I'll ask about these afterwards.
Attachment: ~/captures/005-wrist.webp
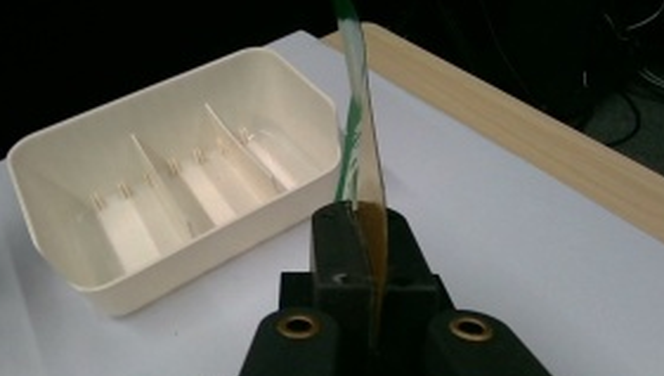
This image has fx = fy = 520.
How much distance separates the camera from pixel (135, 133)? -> 17.3 inches.
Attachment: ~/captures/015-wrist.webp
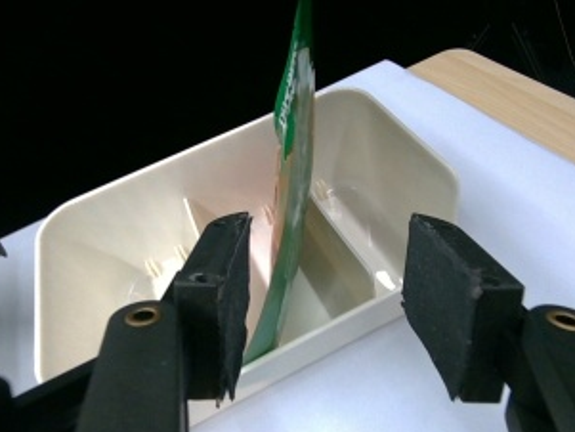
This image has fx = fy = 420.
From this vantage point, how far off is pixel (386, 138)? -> 11.0 inches.
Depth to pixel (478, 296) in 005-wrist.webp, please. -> 14.6 inches.
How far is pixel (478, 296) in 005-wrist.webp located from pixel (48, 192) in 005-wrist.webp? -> 13.6 inches.
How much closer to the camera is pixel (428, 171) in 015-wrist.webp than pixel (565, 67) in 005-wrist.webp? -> 45.2 inches.
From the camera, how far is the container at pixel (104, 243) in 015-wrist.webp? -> 11.8 inches.
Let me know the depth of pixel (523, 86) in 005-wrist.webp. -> 59.4 inches.
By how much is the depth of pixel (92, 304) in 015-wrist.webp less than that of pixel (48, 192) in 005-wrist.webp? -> 5.3 inches.
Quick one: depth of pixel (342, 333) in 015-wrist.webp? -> 9.5 inches.
